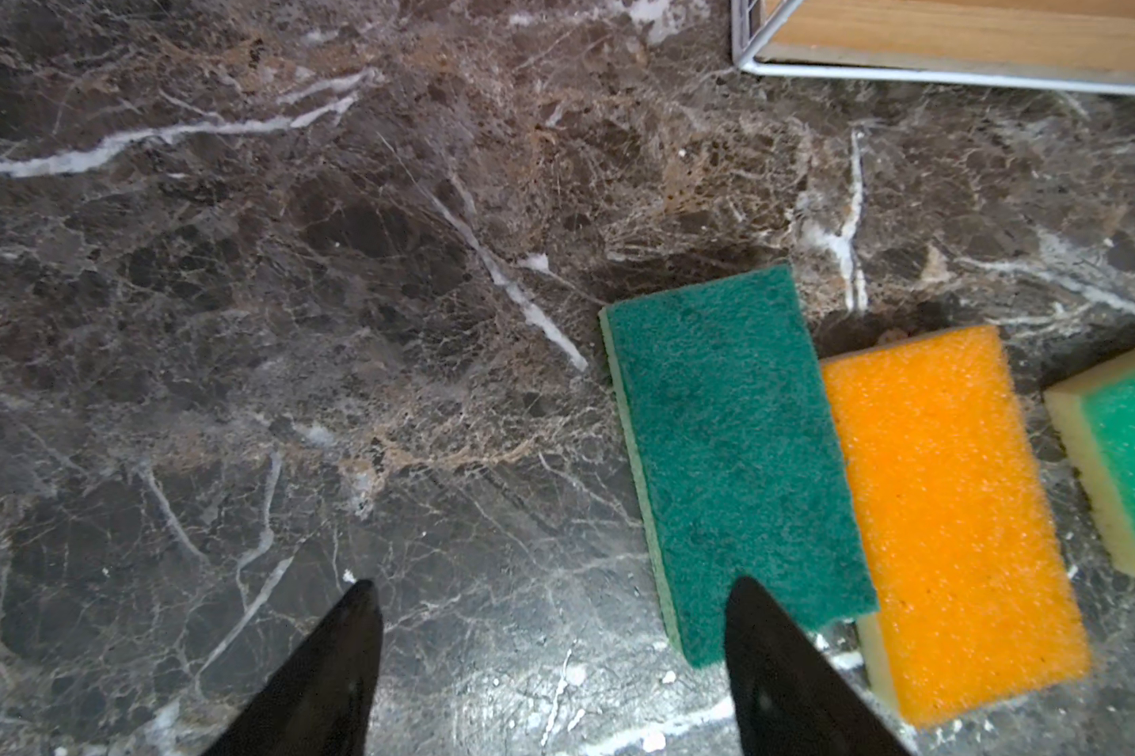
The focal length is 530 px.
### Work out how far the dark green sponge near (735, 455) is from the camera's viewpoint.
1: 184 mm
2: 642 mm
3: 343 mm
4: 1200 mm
1

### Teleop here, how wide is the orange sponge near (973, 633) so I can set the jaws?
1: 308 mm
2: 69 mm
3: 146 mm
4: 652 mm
2

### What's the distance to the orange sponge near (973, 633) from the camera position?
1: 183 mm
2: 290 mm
1

